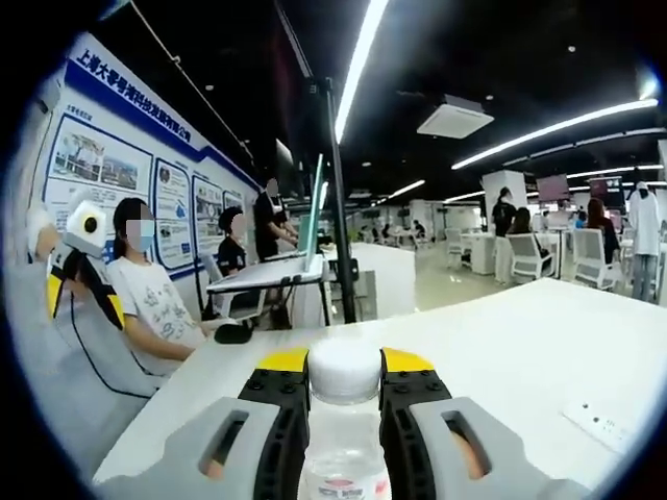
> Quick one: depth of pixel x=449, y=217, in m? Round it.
5.0 metres
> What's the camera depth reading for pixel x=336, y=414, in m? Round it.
0.2 metres
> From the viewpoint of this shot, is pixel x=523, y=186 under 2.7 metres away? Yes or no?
no
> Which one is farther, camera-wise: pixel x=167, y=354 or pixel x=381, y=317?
pixel x=381, y=317
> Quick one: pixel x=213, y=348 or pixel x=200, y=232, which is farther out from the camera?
pixel x=200, y=232
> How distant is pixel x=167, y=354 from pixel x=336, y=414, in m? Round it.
0.6 metres
